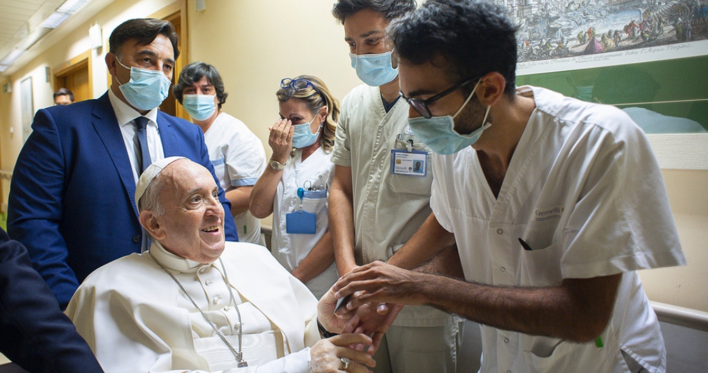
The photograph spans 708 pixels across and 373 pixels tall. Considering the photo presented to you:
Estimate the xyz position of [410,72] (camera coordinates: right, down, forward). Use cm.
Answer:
(15, -31, 121)

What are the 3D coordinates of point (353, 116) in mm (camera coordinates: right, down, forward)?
(-1, -307, 1941)

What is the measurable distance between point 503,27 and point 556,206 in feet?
1.58

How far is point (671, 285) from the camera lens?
1.66m

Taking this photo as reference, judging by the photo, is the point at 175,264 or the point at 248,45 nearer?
the point at 175,264

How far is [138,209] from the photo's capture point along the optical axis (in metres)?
1.68

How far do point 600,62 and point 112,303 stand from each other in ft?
6.37

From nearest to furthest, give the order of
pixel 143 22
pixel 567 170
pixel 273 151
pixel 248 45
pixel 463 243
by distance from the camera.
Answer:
pixel 567 170 < pixel 463 243 < pixel 143 22 < pixel 273 151 < pixel 248 45

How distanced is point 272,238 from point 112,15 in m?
4.94

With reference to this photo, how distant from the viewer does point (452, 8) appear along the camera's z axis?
1.15 metres

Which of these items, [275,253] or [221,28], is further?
[221,28]

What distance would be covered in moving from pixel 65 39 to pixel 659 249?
891cm

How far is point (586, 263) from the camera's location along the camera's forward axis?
1.02 meters

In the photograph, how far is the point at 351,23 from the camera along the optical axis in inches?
71.7

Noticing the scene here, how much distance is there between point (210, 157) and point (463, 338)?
73.2 inches

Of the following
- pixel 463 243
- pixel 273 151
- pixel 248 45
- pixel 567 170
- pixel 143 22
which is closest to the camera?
pixel 567 170

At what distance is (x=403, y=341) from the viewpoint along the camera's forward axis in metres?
1.76

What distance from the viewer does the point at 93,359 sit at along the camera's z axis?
3.20 ft

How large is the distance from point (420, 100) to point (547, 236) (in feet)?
1.64

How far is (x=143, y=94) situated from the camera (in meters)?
1.89

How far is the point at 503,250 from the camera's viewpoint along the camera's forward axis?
1283mm

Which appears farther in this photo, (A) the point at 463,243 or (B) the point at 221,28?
(B) the point at 221,28

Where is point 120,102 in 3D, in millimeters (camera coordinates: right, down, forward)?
(-985, -354, 1883)
